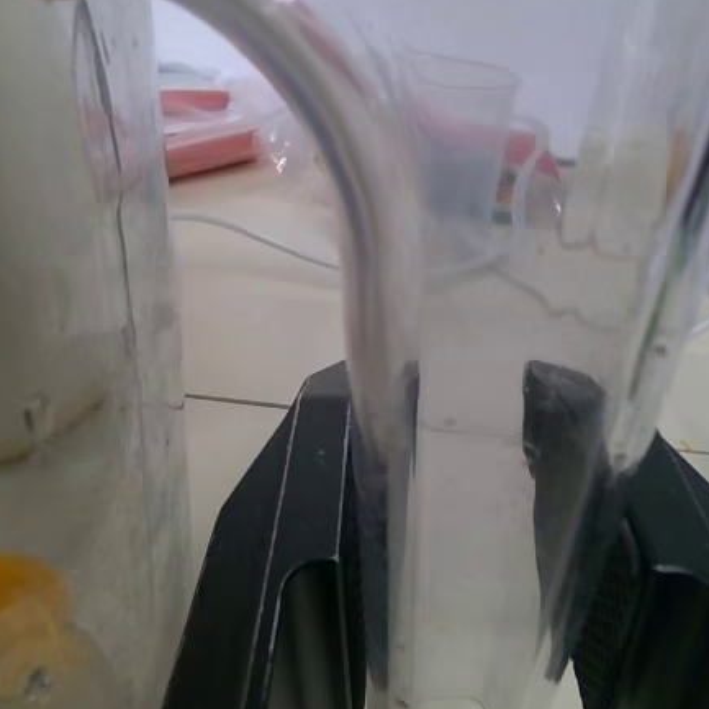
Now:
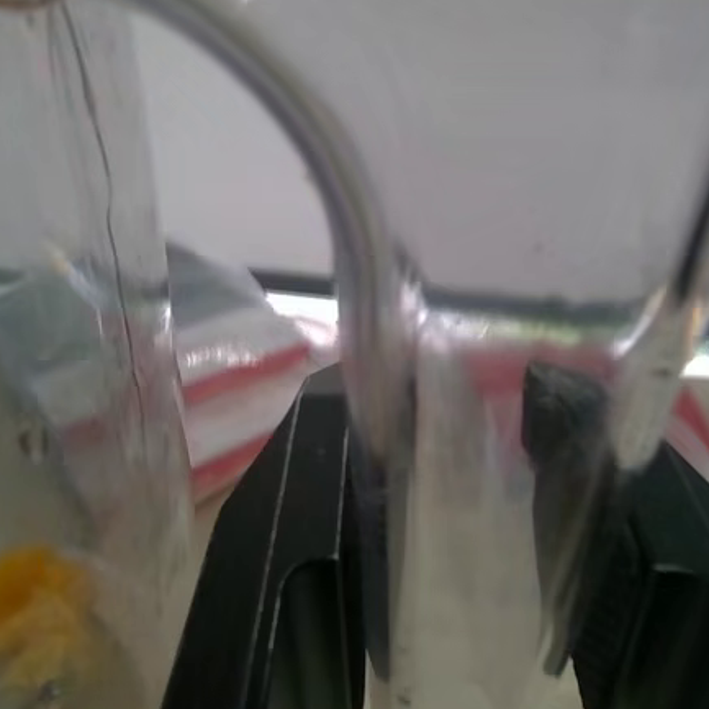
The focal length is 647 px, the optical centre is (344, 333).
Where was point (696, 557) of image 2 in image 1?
on the gripper
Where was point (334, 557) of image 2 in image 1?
on the gripper
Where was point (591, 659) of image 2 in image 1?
on the gripper
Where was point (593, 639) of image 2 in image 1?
on the gripper
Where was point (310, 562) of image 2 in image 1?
on the gripper
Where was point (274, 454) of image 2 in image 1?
on the gripper
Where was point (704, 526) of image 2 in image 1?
on the gripper
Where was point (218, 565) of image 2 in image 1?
on the gripper
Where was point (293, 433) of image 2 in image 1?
on the gripper
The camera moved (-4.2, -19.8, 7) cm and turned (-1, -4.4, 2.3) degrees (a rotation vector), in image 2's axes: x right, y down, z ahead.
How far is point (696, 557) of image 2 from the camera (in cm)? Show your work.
In image 1: it moves with the camera, so can't triangulate
Estimated depth ≈ 6.1 cm
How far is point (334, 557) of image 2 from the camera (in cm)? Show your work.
In image 1: it moves with the camera, so can't triangulate
Estimated depth ≈ 6.1 cm
